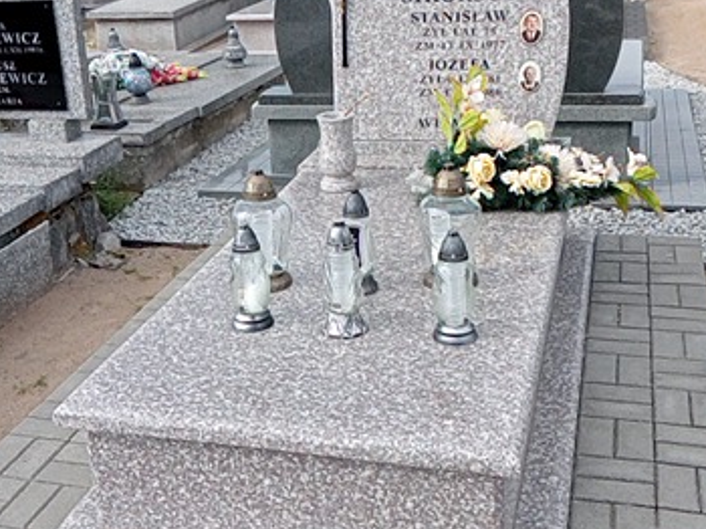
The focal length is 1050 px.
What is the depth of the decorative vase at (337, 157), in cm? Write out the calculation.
Edges: (337, 111), (338, 193)
Real size ≈ 29.6 cm
Size in pixels = √((338 - 337)² + (193 - 111)²) = 82 px
Distance = focal length × real size / size in pixels = 1050 × 29.6 / 82 = 379.0 cm
